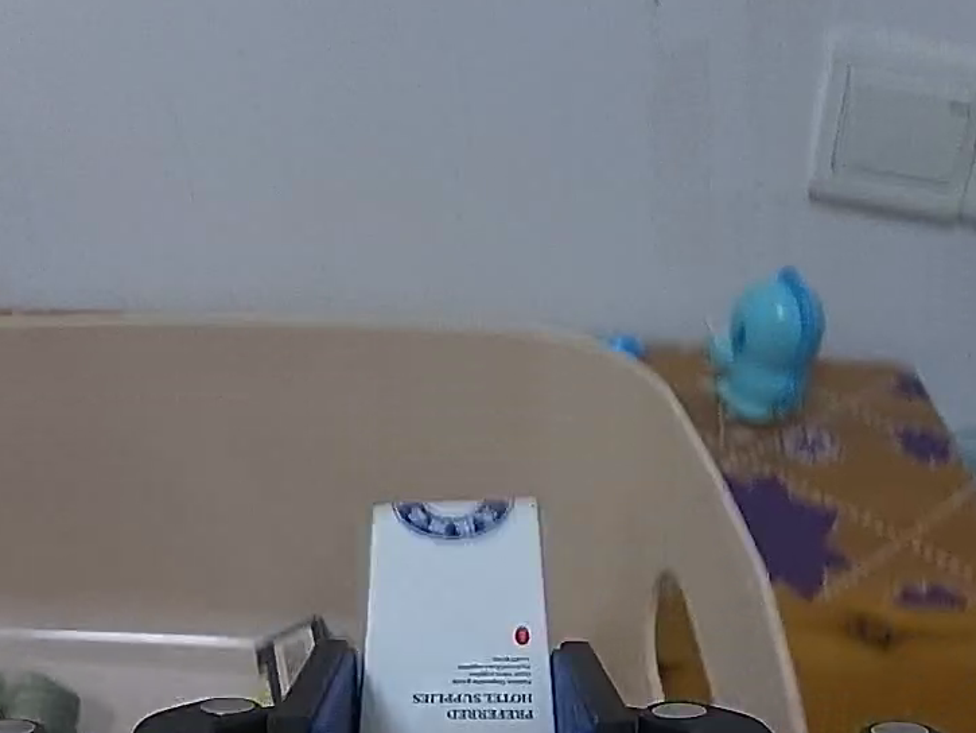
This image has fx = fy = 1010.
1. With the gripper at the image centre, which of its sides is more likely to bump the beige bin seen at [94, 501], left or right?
Left
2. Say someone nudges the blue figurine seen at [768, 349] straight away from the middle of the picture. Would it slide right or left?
Right
